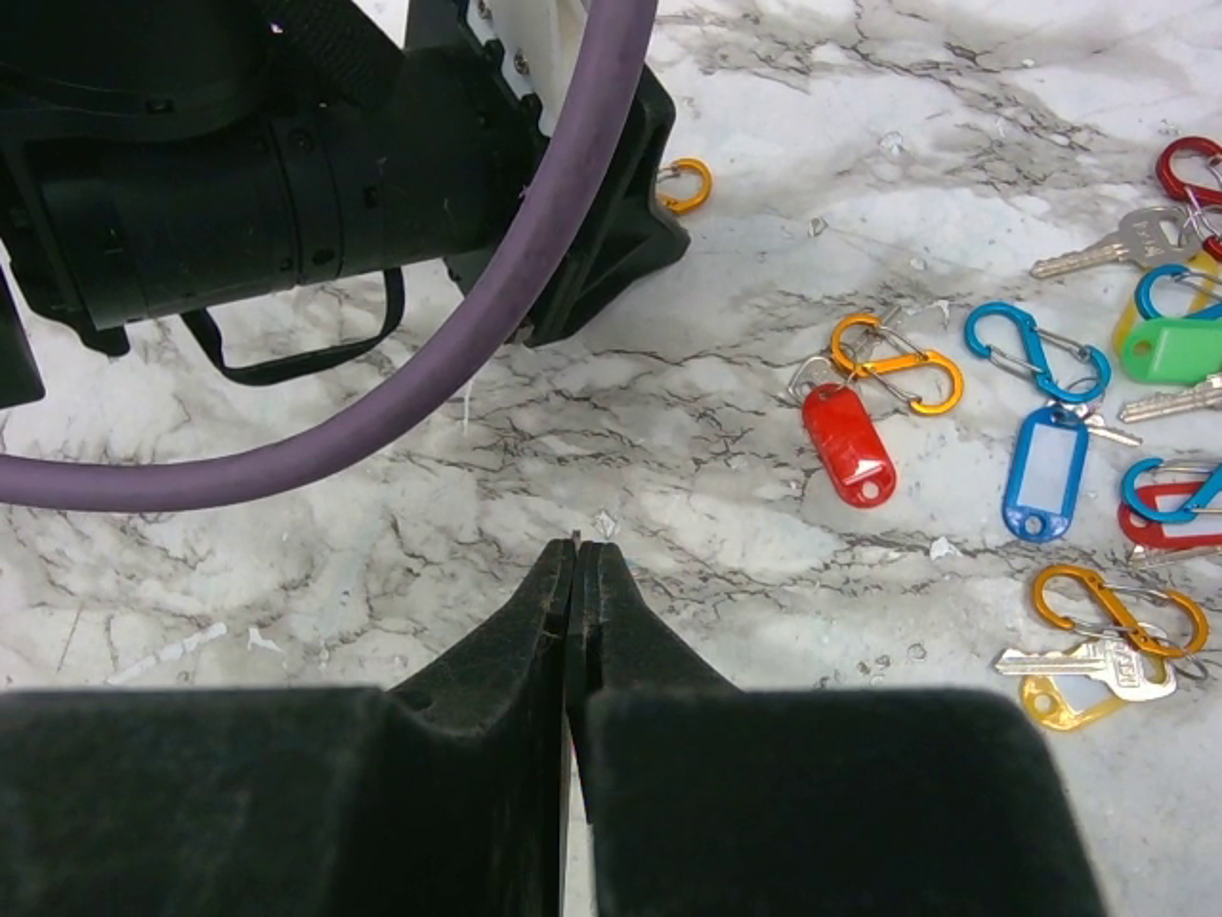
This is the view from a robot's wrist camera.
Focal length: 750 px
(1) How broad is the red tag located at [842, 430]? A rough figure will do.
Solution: Best guess: 2 cm.
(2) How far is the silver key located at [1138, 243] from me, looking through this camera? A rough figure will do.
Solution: Roughly 27 cm from the viewpoint.
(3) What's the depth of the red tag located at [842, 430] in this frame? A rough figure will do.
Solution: Roughly 28 cm from the viewpoint.
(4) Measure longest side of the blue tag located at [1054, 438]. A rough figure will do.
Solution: I make the blue tag located at [1054, 438] about 5 cm.
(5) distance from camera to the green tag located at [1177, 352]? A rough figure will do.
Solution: Roughly 25 cm.
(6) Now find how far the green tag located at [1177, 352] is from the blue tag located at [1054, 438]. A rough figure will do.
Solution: Somewhere around 5 cm.
